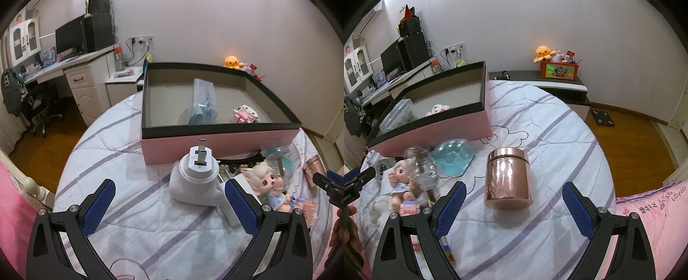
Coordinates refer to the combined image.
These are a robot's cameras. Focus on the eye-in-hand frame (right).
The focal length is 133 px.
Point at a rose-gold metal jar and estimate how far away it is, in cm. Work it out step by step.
Location: (508, 177)
Opposite edges: (485, 178), (528, 178)
Size in pixels = 528 - 485 = 43 px
True size ≈ 3.9 cm
Depth = focal length × true size / size in pixels = 133 × 3.9 / 43 = 12.1 cm
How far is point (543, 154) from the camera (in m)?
0.17
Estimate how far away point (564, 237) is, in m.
0.10
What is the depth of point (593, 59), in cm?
93.8
